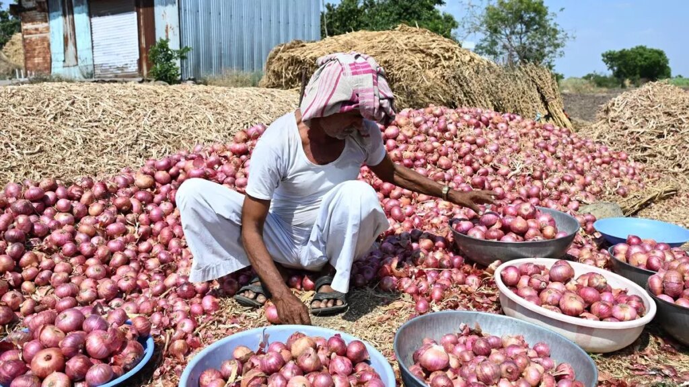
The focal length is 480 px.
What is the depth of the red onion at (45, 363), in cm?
177.3
